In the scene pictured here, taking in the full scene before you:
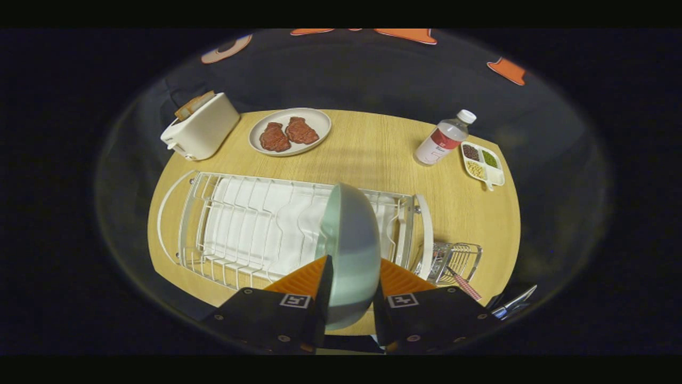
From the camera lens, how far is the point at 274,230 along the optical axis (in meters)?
0.295

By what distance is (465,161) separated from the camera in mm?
360

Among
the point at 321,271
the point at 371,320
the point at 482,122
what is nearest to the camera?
the point at 321,271

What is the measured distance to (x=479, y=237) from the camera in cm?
30.8

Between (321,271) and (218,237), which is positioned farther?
(218,237)

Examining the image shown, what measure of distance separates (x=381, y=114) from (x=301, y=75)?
25.1cm

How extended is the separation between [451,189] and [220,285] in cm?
57.2

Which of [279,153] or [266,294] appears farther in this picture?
[279,153]

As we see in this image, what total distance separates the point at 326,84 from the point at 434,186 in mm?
401

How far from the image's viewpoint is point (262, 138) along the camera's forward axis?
35.0 cm

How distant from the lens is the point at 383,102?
40.4 cm

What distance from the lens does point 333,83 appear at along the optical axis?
0.361 m

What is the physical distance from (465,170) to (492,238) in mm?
211

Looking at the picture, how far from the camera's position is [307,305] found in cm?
6.7

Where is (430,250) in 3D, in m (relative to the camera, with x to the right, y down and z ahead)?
(0.095, 0.066, 0.173)

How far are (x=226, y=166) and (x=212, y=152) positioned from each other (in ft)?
0.231

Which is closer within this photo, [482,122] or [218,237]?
[218,237]

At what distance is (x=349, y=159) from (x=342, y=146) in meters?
0.041

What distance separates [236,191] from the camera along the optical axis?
0.313 m

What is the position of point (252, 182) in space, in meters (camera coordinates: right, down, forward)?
(-0.191, -0.038, 0.319)

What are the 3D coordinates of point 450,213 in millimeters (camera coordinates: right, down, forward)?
(224, 35, 327)

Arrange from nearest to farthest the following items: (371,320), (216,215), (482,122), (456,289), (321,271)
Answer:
(456,289), (321,271), (371,320), (216,215), (482,122)

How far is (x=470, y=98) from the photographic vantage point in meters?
0.317
